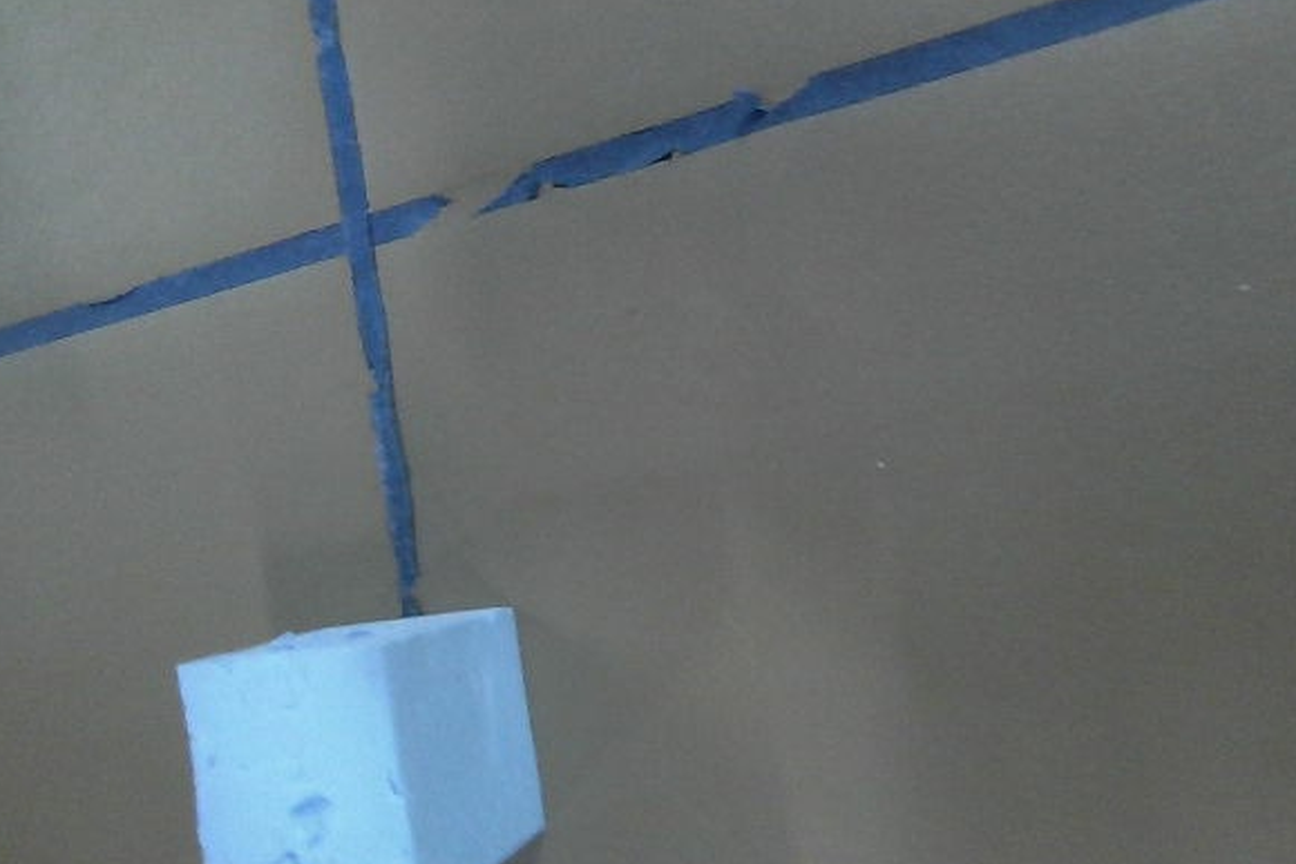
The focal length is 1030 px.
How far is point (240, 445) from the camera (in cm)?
32.0
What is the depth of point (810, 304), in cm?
26.1
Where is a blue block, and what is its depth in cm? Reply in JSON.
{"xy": [369, 782], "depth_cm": 22.8}
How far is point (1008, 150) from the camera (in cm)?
24.6
